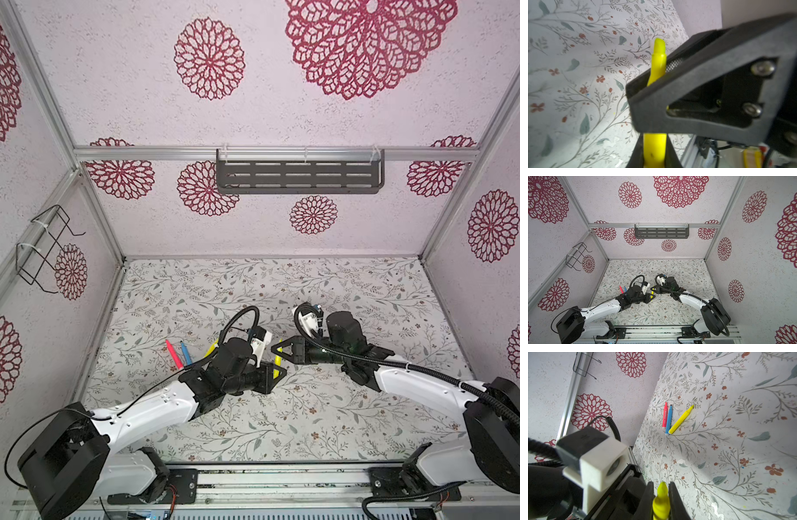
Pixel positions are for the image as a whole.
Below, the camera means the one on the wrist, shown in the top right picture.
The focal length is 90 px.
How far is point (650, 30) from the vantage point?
1.151ft

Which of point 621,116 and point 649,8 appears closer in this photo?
point 621,116

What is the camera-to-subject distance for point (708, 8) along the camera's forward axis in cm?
50.7

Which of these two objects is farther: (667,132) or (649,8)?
(649,8)

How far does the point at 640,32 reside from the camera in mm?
315

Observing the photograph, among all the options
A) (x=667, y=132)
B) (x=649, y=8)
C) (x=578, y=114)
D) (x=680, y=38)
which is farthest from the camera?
(x=680, y=38)

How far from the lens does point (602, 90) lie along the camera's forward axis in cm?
19.4

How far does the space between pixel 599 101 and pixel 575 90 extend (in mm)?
43

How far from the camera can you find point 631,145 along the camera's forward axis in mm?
199

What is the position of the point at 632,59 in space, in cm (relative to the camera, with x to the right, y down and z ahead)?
(-6.3, -6.1, 26.2)

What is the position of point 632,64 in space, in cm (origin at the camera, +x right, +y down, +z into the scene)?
(-6.1, -4.6, 25.7)

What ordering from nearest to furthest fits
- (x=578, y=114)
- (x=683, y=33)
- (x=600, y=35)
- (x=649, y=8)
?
(x=578, y=114), (x=600, y=35), (x=649, y=8), (x=683, y=33)

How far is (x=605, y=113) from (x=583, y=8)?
0.231 metres

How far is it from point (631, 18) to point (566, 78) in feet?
0.815

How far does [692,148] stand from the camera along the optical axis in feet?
1.019

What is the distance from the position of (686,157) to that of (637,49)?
34.2 cm

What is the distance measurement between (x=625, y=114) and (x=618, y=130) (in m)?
0.032

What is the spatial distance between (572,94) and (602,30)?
0.158m

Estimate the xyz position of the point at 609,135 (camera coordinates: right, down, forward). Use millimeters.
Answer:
(-86, 94, 180)

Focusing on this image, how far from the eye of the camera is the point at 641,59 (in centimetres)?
28.4

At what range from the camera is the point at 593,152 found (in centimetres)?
16.0

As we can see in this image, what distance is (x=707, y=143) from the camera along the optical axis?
0.353 meters
